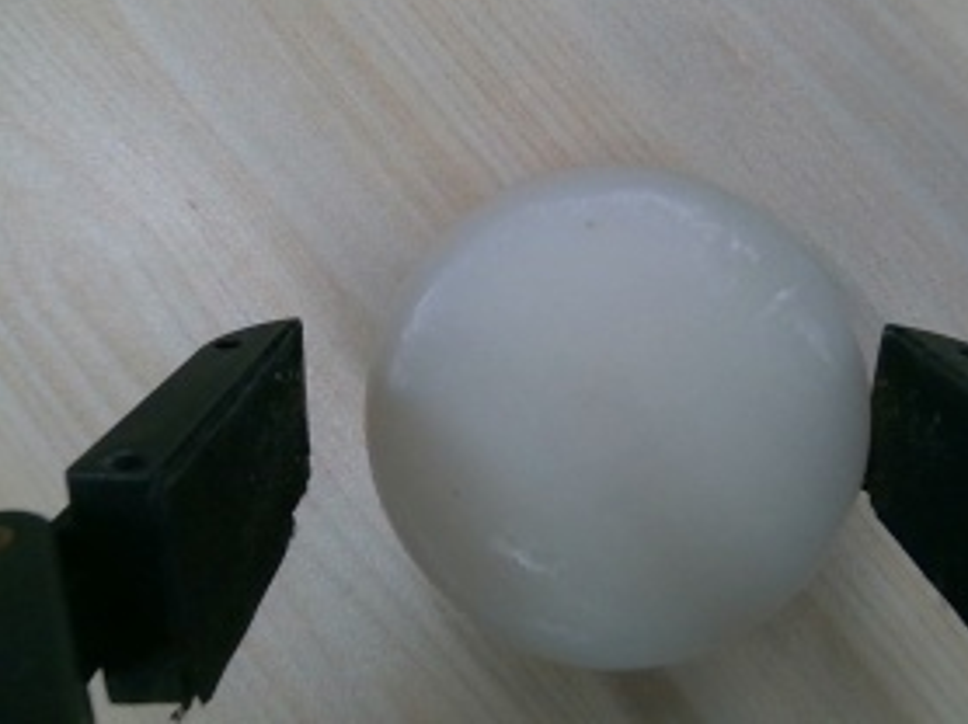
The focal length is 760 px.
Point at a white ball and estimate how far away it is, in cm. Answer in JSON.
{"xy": [621, 408], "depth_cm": 9.2}
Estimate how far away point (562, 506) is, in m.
0.093
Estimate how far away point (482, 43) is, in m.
0.128
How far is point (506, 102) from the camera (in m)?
0.128
